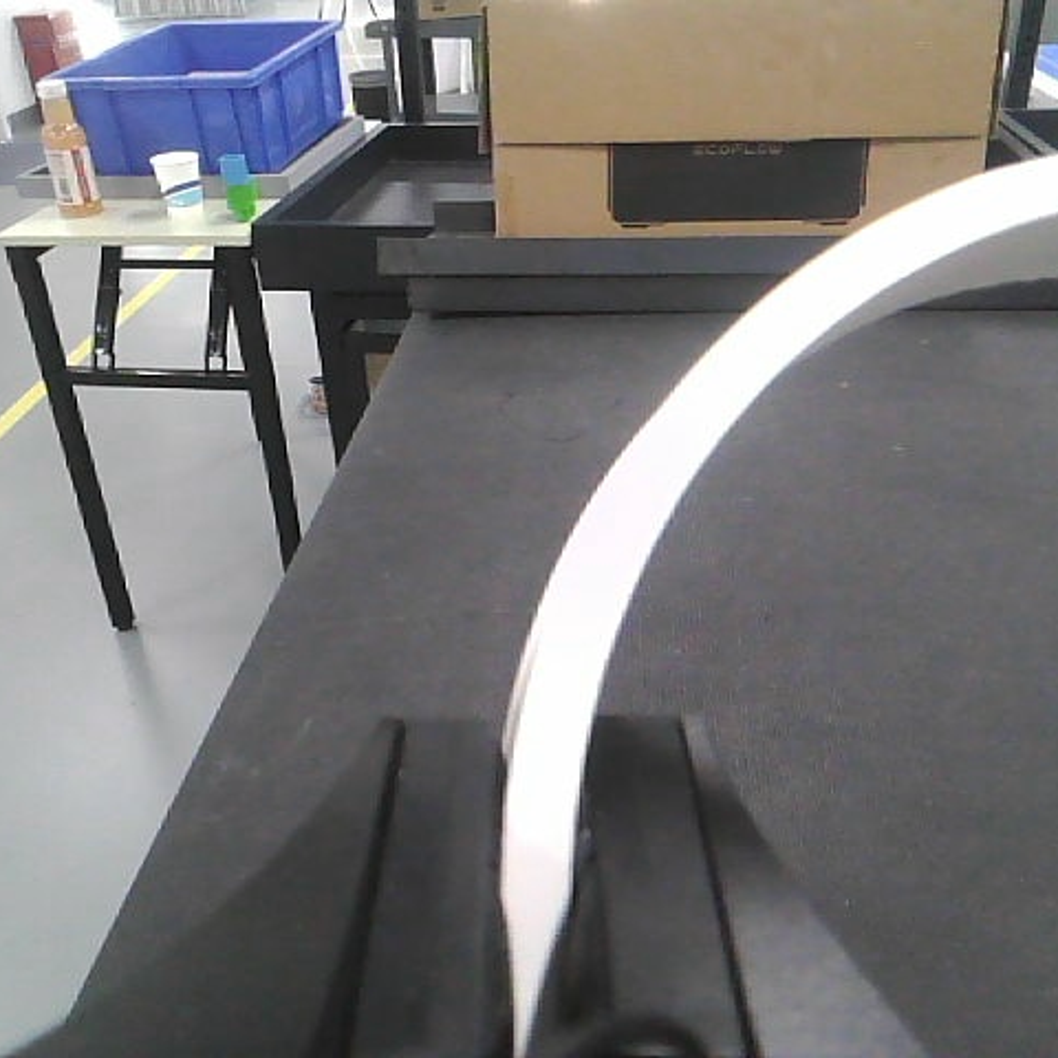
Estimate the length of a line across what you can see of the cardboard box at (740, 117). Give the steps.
Real size ≈ 45.9 cm
Opposite edges: (492, 117), (990, 117)
Size in pixels = 990 - 492 = 498 px
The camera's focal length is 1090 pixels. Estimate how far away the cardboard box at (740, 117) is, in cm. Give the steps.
Depth = focal length × real size / size in pixels = 1090 × 45.9 / 498 = 100.5 cm
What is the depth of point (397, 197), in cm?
189.0
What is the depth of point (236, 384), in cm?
173.2
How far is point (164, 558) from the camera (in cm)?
221.3
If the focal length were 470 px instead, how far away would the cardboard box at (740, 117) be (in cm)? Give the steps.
Depth = focal length × real size / size in pixels = 470 × 45.9 / 498 = 43.3 cm
